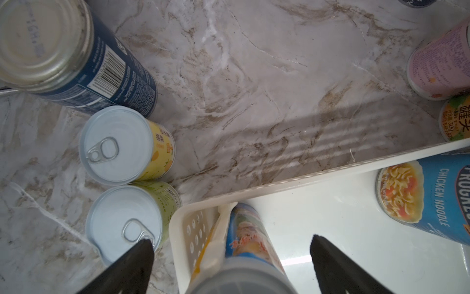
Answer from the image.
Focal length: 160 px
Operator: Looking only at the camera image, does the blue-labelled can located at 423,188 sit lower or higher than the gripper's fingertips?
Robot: In the camera image, the blue-labelled can located at 423,188 appears higher than the gripper's fingertips.
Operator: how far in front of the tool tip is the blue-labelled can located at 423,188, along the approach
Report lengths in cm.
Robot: About 6.6 cm, forward only.
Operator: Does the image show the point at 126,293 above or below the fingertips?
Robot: In the image, the point at 126,293 is below the fingertips.
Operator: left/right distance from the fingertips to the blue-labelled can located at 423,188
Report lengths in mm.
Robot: My estimate is 185 mm to the right.
